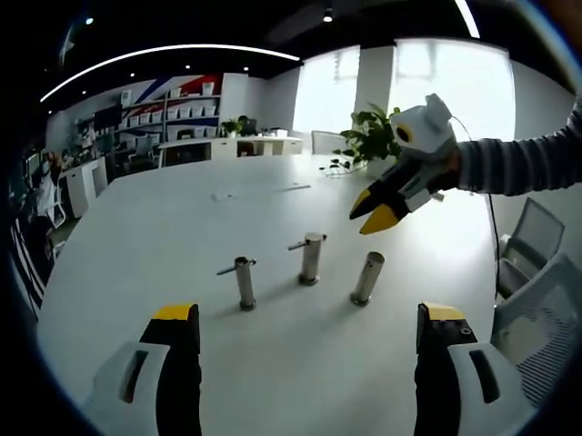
The point at (245, 132) has a depth from the camera of 320.9 cm.
The camera sees the point at (265, 222) at a depth of 35.9 cm.
The camera sees the point at (314, 123) at a depth of 356.8 cm.
Measured in 3D, the distance from the point at (245, 132) to the point at (279, 191) is 328.1 cm.
In this image, the depth of the point at (310, 180) is roughly 66.8 cm.
The image puts the point at (451, 162) at a depth of 18.1 cm.
From where the picture was taken, the point at (279, 191) is about 52.8 cm away.
The vector from the point at (451, 162) to the point at (314, 123) has a length of 390.9 cm.
